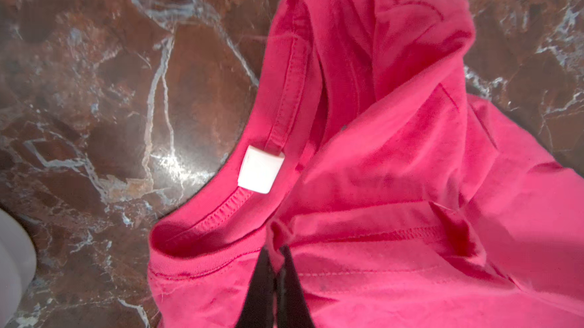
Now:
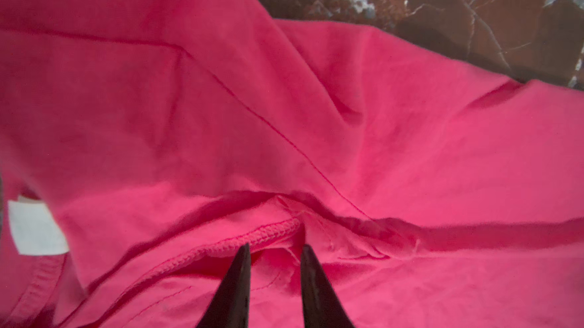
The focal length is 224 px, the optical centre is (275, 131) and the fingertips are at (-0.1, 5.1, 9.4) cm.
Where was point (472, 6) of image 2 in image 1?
[545, 117]
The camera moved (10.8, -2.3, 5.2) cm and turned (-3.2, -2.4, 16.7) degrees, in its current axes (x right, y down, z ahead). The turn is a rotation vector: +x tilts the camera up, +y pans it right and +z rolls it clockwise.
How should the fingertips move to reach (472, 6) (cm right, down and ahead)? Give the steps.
Same point in image 1: (545, 117)
Lens distortion: small
With the camera's turn undone = (545, 117) rotated by (3.2, 2.4, -16.7) degrees = (555, 19)
Parallax in x = 555 - 472 = 83 px
Pixels from centre = 555 - 275 = 280 px
Depth = (focal length * move right - pixels from centre * move ahead) / parallax = (224 * 10.8 - 280 * 5.2) / 83 = (2419.2 - 1456) / 83 = 963.2 / 83 = 11.6 cm
Right of the camera ~ 10.3 cm
Down from the camera ~ -6.1 cm
From the fingertips = (right, down, depth) - fingertips = (10.3, -6.1, 11.6) - (-0.1, 5.1, 9.4) = (10.4, -11.2, 2.2) cm
Between the fingers? no
